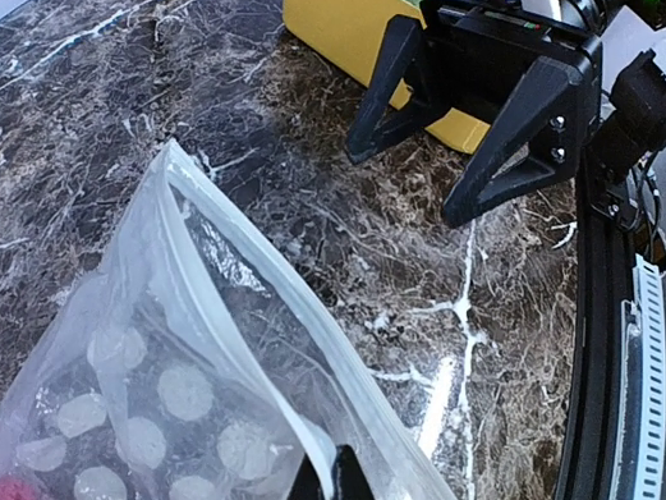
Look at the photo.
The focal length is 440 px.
- I want the depth gap: how far behind the surface at (589,422) is the surface at (630,152), in inches? Leave out the unit.
= 4.4
- distance camera the surface at (523,22)
Report lengths in inches. Leave out the unit.
= 6.7
- How much farther off is the surface at (138,136) than the surface at (47,271), in inches? Leave out the unit.
= 2.9
- What is the depth value of the surface at (514,496), in inches? Leave out the unit.
= 9.9
